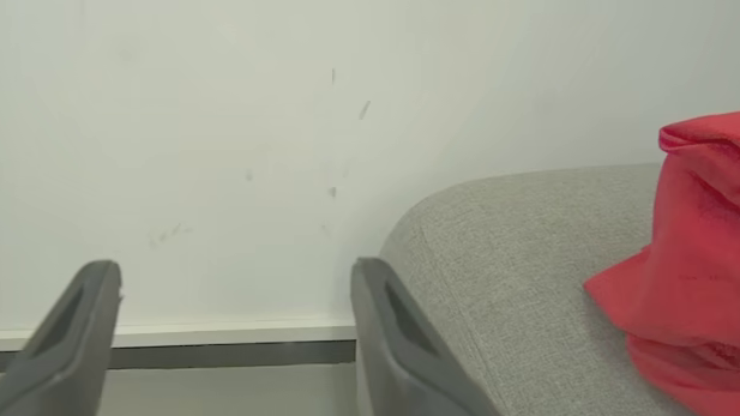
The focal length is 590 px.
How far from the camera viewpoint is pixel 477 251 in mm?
412

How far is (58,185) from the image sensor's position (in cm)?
59.1

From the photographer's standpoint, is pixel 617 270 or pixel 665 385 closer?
pixel 665 385

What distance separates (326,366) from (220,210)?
0.867 ft

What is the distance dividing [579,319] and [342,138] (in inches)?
13.11

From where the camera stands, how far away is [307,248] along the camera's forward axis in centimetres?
66.7

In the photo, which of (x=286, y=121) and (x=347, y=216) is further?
(x=347, y=216)

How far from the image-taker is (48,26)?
1.698 feet

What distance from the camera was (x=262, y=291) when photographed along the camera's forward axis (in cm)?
68.8

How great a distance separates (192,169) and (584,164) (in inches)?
15.97

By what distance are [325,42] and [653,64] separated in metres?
0.308

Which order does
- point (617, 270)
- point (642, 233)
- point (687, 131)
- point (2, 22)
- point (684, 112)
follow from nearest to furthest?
point (687, 131), point (617, 270), point (642, 233), point (2, 22), point (684, 112)

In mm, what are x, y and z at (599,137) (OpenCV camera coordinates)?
(225, -69, 644)

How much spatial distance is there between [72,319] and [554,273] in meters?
0.330

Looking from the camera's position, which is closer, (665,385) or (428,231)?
(665,385)

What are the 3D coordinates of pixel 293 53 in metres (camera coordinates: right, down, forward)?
(-0.073, -0.146, 0.562)

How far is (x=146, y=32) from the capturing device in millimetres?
534

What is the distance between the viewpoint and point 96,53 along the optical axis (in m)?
0.535

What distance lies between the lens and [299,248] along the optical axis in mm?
666

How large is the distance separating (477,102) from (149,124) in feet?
1.070

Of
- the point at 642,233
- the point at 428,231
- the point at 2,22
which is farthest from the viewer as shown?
the point at 2,22

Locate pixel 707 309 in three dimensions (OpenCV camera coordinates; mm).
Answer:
(136, 42, 262)

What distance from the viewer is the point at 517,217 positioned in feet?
1.426
